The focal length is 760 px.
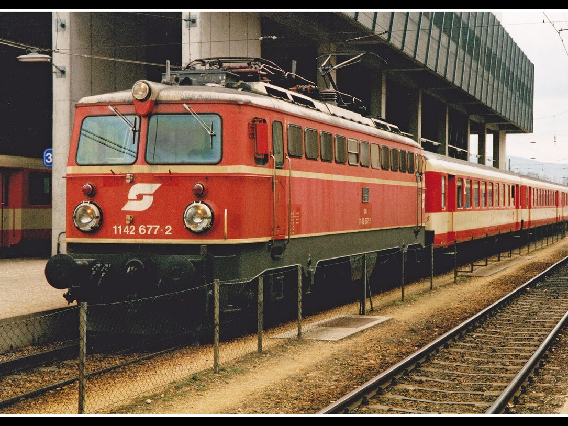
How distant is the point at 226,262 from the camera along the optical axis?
10128mm

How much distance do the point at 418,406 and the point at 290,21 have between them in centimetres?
1663

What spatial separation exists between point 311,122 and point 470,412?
6018 millimetres

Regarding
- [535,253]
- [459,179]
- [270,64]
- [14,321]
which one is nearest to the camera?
[14,321]

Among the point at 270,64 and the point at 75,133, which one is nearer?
the point at 75,133

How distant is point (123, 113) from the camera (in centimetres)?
1058

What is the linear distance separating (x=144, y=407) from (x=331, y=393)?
2.00 metres

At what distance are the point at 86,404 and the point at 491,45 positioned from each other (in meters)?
35.6

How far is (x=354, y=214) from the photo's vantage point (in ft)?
45.8

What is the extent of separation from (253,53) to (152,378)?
1355 cm

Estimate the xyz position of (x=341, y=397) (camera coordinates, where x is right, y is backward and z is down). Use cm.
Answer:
(60, -788, 192)

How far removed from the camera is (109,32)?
67.6ft

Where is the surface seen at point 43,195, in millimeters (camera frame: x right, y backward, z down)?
(-6837, -21558, -483)

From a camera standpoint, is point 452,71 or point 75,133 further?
point 452,71

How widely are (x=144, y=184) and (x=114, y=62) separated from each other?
1164cm

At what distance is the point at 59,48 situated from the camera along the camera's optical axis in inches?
755

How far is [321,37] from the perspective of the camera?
23.9 m

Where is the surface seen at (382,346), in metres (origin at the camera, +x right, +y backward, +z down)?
(1.41, -10.79, 1.91)

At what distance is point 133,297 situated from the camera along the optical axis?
9995 millimetres

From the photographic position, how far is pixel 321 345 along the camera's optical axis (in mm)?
10752

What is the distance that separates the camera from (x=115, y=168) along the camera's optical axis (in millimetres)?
10453

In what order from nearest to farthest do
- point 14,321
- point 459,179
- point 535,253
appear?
point 14,321 < point 459,179 < point 535,253

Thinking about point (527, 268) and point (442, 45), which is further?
point (442, 45)
